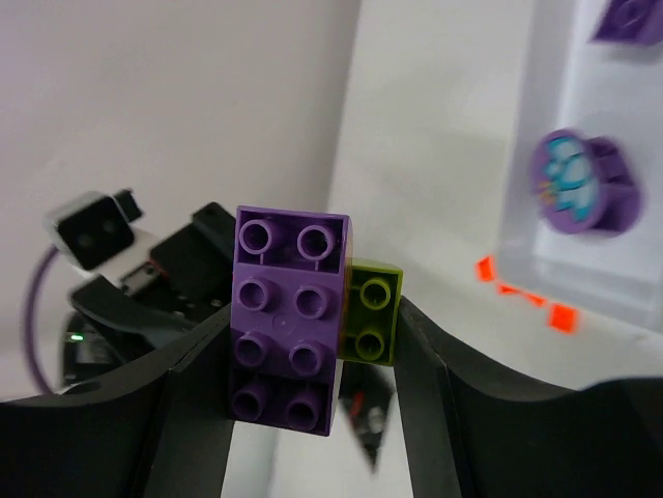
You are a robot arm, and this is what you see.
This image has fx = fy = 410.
- For my lab report, what is the width of the purple brick at (291, 254)? (Unit: cm)
- 3.1 cm
- If you measured the purple brick at (291, 254) with a tape, what would you get along its longest side? (Unit: cm)
- 6.0 cm
